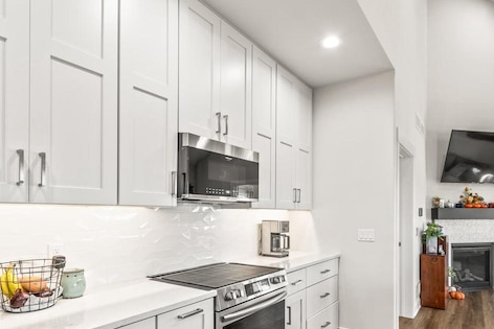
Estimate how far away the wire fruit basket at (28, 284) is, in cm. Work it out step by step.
Endpoints: (0, 286), (61, 286)
Real size ≈ 27.7 cm
Size in pixels = 61 − 0 = 61 px
Focal length ≈ 330 px
Distance from the camera = focal length × real size / size in pixels = 330 × 27.7 / 61 = 149.9 cm
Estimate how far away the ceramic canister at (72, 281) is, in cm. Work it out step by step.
Endpoints: (73, 268), (73, 298)
Real size ≈ 15.2 cm
Size in pixels = 298 − 268 = 30 px
Distance from the camera = focal length × real size / size in pixels = 330 × 15.2 / 30 = 167.2 cm
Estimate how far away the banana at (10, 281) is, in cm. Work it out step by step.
Endpoints: (4, 267), (12, 297)
Real size ≈ 13.7 cm
Size in pixels = √((12 − 4)² + (297 − 267)²) = 31 px
Distance from the camera = focal length × real size / size in pixels = 330 × 13.7 / 31 = 145.8 cm
